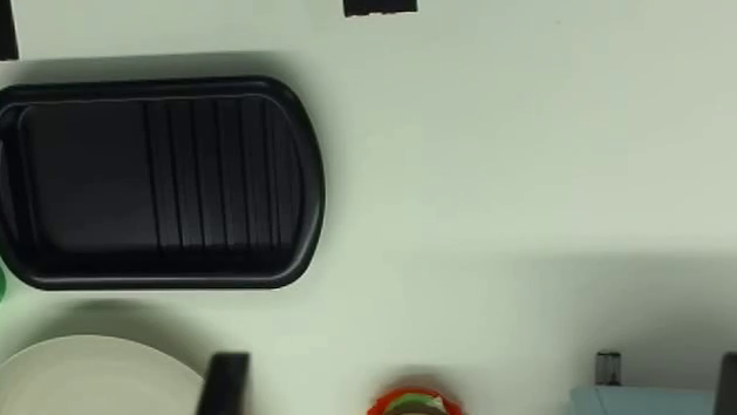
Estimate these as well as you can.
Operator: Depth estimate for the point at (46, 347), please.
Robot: 25in
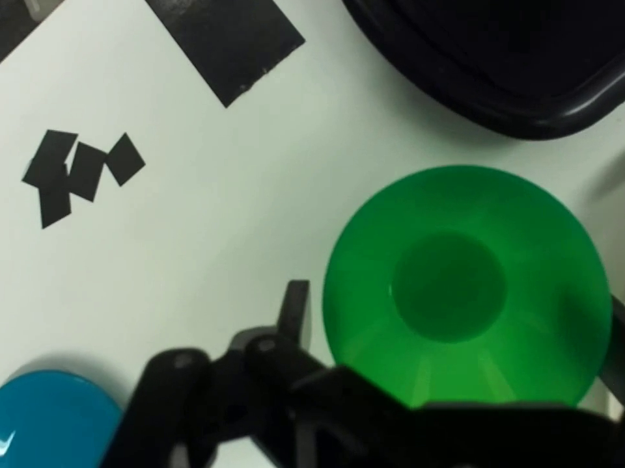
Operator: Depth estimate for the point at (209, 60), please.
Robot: 9in
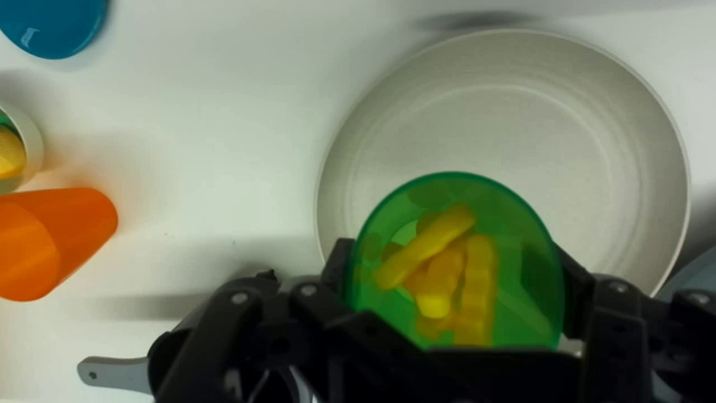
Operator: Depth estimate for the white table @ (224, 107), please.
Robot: 13in
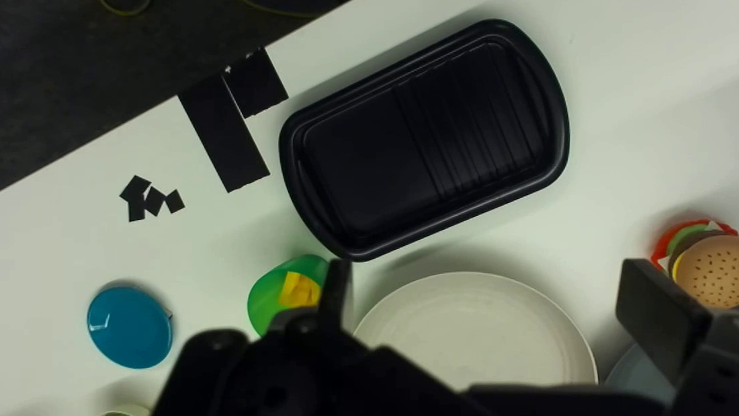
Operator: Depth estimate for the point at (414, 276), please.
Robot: 20in
